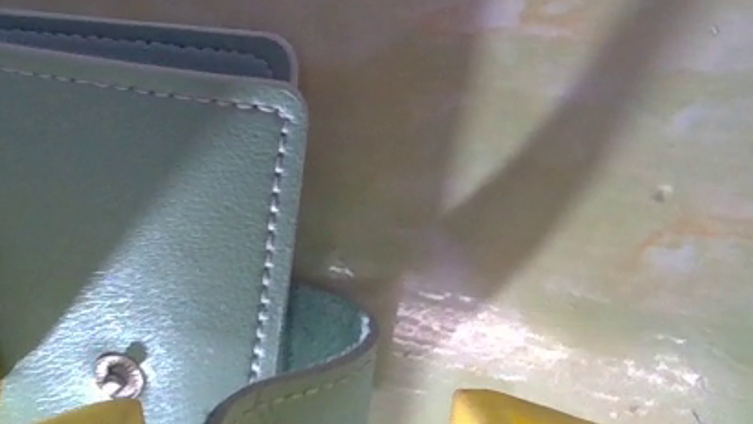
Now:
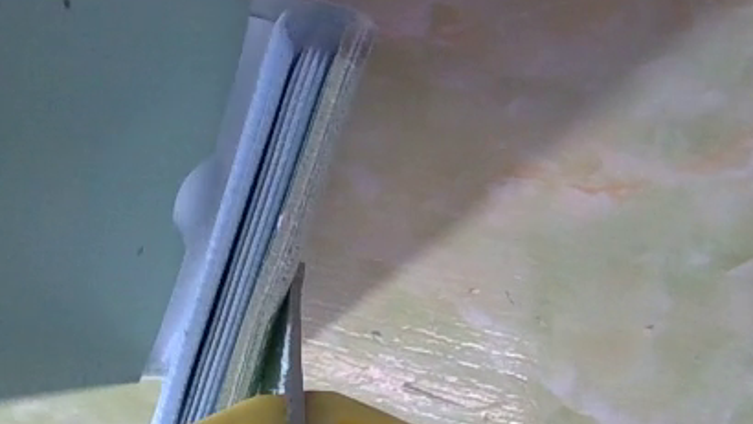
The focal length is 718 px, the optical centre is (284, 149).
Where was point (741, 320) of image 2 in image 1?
out of view
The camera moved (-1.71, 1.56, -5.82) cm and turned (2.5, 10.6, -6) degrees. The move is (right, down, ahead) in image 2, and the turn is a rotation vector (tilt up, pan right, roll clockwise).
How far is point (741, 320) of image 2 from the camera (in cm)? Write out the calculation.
Same point in image 1: out of view, so can't triangulate
Estimated depth ≈ 16.5 cm
